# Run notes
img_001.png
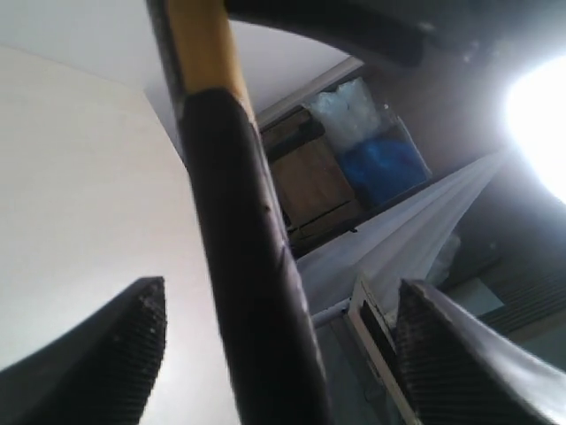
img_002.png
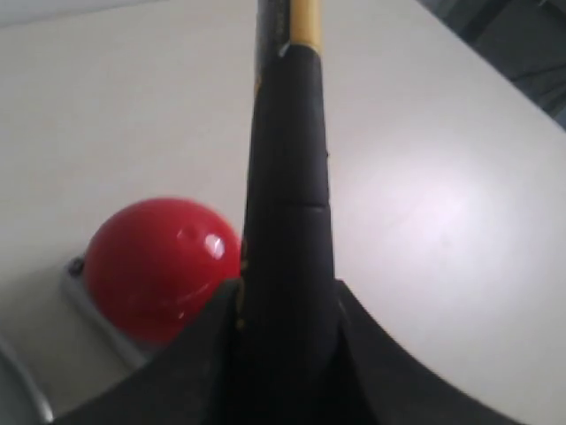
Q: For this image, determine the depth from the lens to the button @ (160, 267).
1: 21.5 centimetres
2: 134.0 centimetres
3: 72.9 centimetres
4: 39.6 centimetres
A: 1
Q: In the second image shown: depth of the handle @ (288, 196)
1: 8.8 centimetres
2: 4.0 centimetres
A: 1
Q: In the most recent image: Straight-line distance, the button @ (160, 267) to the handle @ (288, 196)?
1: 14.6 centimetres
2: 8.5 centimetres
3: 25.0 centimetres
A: 1
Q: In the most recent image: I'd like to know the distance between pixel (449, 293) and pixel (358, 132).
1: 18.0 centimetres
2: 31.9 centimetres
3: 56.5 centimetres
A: 1
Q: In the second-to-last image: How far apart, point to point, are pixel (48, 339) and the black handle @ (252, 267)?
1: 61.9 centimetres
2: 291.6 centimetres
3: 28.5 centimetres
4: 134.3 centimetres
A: 3
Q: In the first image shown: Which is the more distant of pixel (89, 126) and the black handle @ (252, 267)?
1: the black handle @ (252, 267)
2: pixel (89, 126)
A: 2
